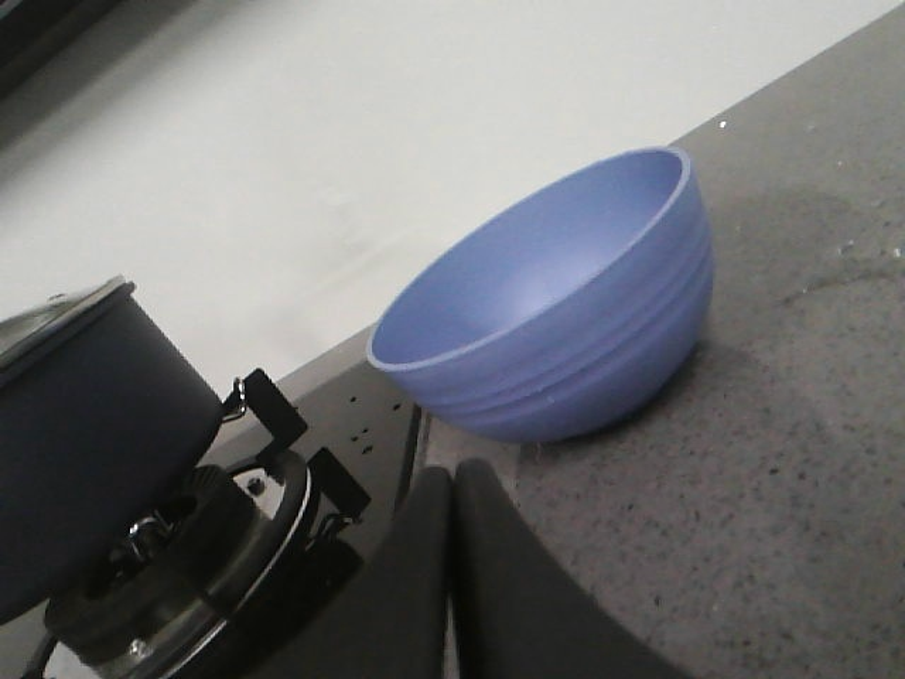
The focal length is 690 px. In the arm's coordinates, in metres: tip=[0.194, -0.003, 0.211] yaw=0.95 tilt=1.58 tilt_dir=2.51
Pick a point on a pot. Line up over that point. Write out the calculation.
Pot: pixel (85, 439)
Spot straight below the gripper: below the picture
Offset right in the picture ≈ -0.166 m
Offset up in the picture ≈ 0.159 m
Picture right, in the arm's axes = (cos(yaw), sin(yaw)) = (cos(0.95), sin(0.95)) = (0.582, 0.813)
Picture up, in the arm's axes = (-sin(yaw), cos(yaw)) = (-0.813, 0.582)
Move = offset right × picture right + offset up × picture up = -0.166 × (0.582, 0.813) + 0.159 × (-0.813, 0.582) = (-0.226, -0.042) m
Target = tip + move = (0.194, -0.003) + (-0.226, -0.042) = (-0.032, -0.045) m
Length of the move = √((-0.226)² + (-0.042)²) = 0.230 m
Lined up before the move (within 0.02 m)? 0.230 ≥ 0.02, so no
